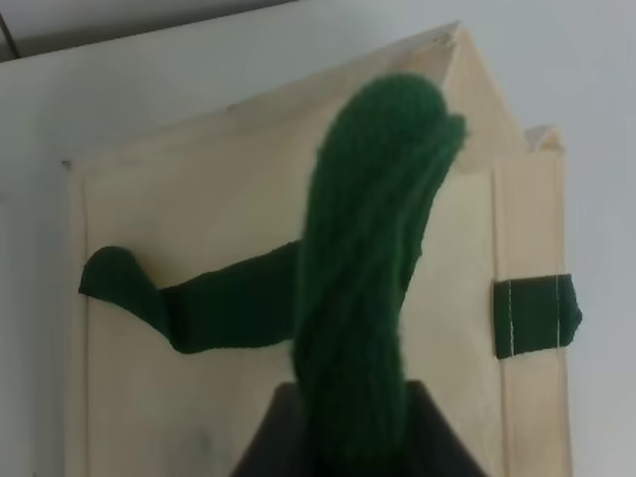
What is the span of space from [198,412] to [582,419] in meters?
0.210

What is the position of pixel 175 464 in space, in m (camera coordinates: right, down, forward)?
(-0.068, 0.109, 0.418)

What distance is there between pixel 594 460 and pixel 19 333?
1.023 ft

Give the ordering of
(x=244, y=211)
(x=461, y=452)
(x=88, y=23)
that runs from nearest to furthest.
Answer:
(x=461, y=452), (x=244, y=211), (x=88, y=23)

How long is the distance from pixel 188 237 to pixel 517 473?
0.208 metres

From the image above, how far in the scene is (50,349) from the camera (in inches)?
17.75

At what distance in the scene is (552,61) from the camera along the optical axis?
52.5 cm

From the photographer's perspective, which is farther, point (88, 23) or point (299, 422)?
point (88, 23)

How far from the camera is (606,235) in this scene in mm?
501

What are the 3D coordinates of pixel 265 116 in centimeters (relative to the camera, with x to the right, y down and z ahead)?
(-2.8, -6.4, 45.1)

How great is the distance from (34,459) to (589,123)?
0.362 meters

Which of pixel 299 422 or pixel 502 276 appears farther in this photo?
pixel 502 276

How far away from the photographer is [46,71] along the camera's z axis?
0.487m

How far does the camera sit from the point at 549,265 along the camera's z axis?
0.480m

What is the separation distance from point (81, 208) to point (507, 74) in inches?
10.21

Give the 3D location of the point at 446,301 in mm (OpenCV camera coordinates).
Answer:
(67, 33, 448)

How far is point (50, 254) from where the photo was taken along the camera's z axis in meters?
0.463

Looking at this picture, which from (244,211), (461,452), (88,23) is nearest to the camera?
(461,452)

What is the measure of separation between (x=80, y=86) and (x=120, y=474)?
21.3 cm

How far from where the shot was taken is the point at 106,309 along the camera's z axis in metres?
0.445

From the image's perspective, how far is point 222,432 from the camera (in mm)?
413

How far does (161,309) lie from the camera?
0.409 meters

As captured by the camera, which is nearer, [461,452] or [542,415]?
[461,452]
